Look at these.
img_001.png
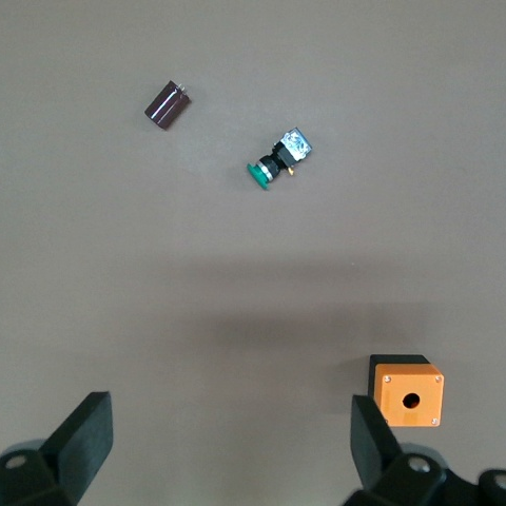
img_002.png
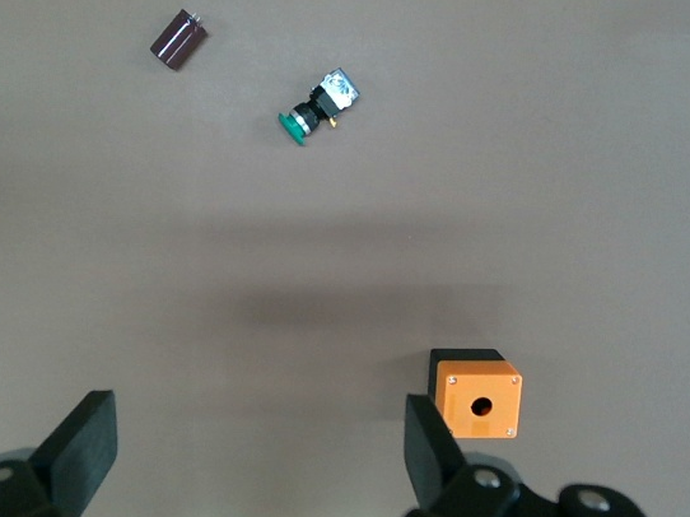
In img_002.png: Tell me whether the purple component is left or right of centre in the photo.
Left.
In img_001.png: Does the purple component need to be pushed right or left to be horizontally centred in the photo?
Right.
